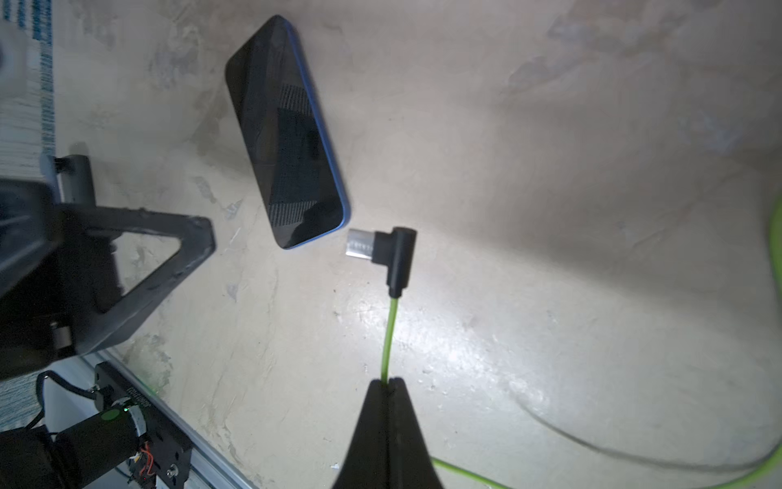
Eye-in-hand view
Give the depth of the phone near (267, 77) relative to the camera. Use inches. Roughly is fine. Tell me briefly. Relative to the camera, the phone near (267, 77) sits at a depth of 8 inches.
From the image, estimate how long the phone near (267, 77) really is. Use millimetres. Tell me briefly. End to end, the phone near (267, 77) spans about 155 millimetres.
